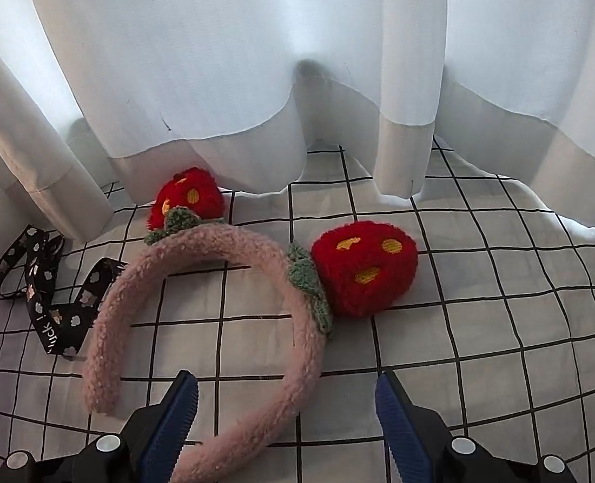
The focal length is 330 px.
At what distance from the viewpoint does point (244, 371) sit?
0.595 ft

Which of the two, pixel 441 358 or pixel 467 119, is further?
pixel 467 119

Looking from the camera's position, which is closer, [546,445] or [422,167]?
[546,445]

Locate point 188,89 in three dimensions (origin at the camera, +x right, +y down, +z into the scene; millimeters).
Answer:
(-62, -92, 175)

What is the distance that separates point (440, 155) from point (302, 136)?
12.9 centimetres

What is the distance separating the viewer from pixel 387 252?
186mm

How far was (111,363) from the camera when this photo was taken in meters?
0.178

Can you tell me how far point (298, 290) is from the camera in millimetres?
176

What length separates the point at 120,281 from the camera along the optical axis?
0.197m

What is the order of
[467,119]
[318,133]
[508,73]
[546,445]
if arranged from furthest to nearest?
[318,133] → [467,119] → [508,73] → [546,445]

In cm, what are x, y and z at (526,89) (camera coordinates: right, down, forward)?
(17.2, -12.5, 19.1)

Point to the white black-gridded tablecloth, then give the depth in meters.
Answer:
(502, 343), 0.172 meters

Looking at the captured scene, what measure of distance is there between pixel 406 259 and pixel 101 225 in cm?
25.6

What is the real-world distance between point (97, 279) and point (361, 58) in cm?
24.9

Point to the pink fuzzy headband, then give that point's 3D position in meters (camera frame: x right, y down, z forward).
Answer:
(199, 310), at (-0.065, 0.045, 0.211)

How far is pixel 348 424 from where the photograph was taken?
0.515 ft

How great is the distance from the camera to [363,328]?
7.50 inches

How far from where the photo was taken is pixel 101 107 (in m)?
0.176

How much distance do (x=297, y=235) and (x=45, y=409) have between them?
235mm
